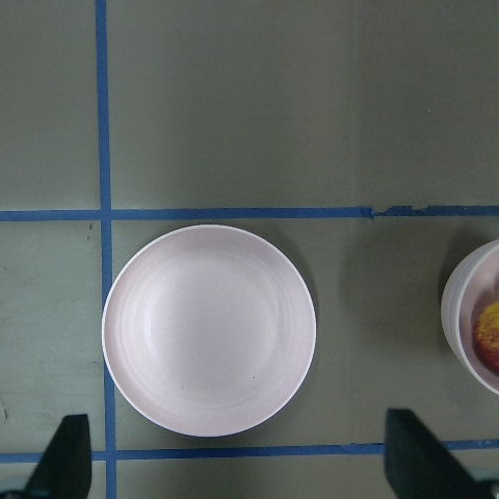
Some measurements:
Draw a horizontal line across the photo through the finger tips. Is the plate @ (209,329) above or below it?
above
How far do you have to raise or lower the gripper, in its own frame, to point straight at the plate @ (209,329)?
down by 52 mm
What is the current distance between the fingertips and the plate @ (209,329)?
~312 mm
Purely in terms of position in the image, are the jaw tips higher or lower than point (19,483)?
higher
